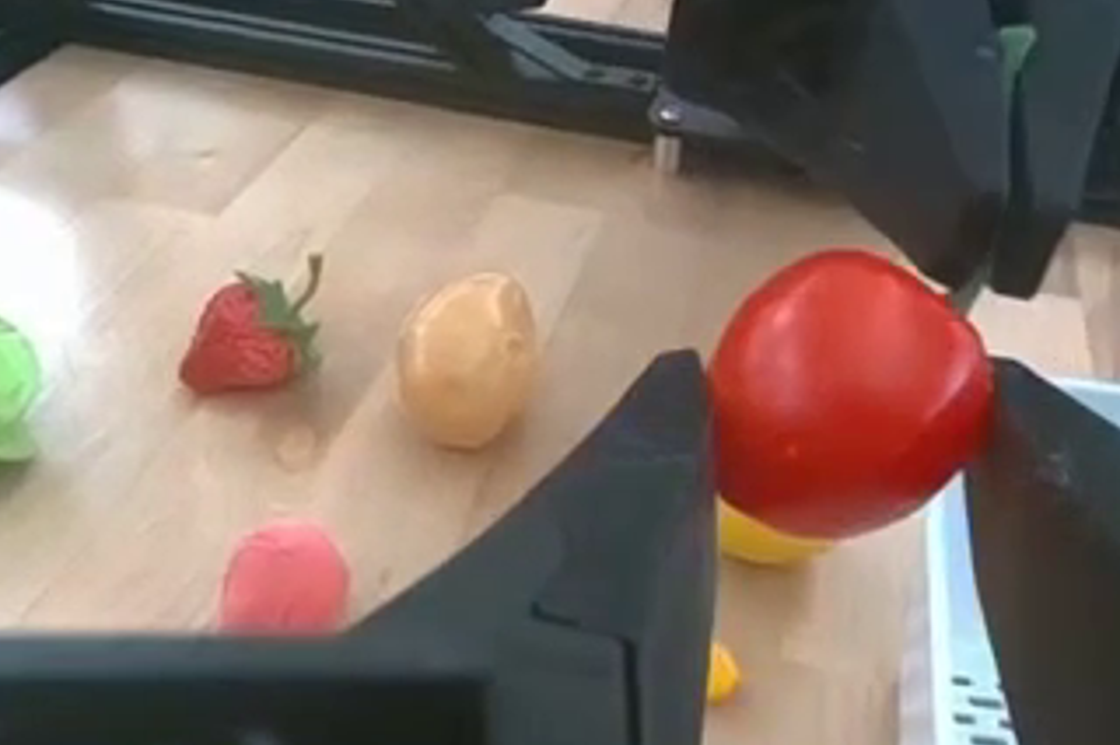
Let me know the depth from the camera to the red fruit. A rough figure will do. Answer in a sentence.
It's roughly 9 cm from the lens.
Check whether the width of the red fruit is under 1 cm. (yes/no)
no
